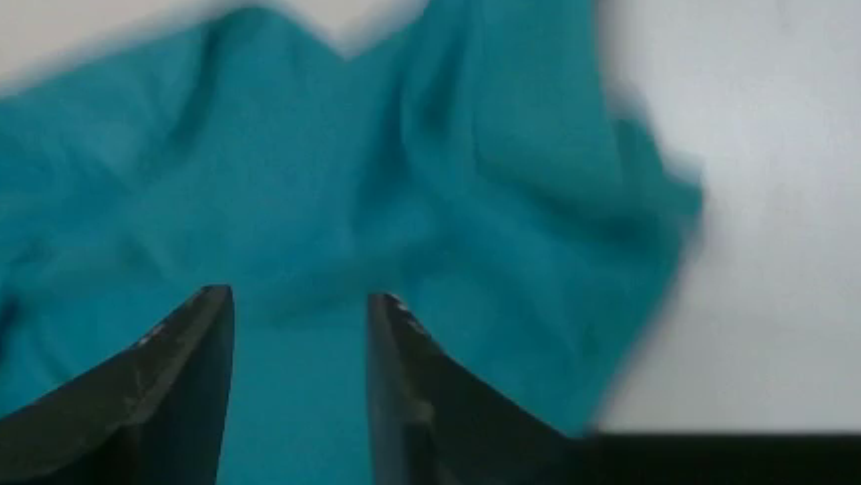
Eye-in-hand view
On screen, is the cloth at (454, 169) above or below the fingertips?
Above
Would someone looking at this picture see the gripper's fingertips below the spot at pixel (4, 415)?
No
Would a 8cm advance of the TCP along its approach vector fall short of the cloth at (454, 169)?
Yes
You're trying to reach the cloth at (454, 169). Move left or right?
Right
